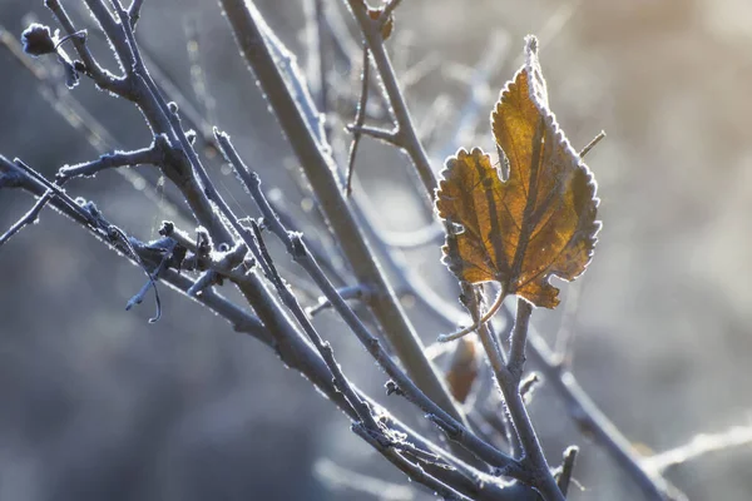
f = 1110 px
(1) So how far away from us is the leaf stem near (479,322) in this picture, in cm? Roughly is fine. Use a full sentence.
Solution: The leaf stem near (479,322) lies at roughly 30 centimeters from the camera.
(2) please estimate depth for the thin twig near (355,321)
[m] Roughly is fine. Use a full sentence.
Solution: The range from the camera to the thin twig near (355,321) is 0.29 meters.
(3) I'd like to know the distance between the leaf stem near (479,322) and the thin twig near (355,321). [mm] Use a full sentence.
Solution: The vector from the leaf stem near (479,322) to the thin twig near (355,321) has a length of 34 millimeters.
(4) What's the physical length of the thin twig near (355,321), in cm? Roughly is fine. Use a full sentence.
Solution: Judging from the image, the thin twig near (355,321) is about 12 centimeters long.
